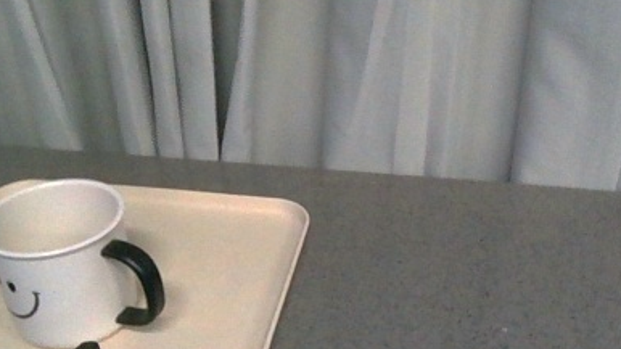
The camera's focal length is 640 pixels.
For the mug near column 57, row 261, the width is 3.5 inches.
Seen from the camera, the mug near column 57, row 261 lies at a depth of 15.6 inches.
